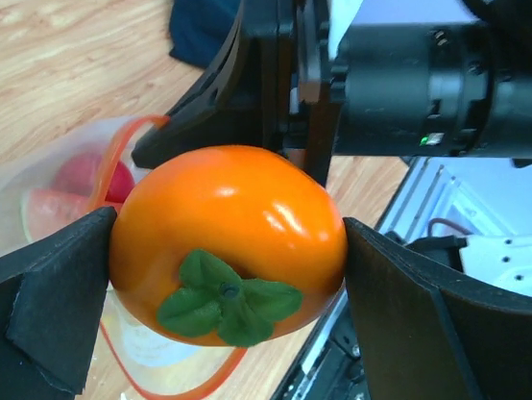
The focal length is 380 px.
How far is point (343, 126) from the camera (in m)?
0.146
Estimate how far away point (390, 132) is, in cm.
14.6
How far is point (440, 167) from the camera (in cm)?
68.0
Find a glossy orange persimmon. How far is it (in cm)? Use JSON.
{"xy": [236, 203], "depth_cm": 11.3}
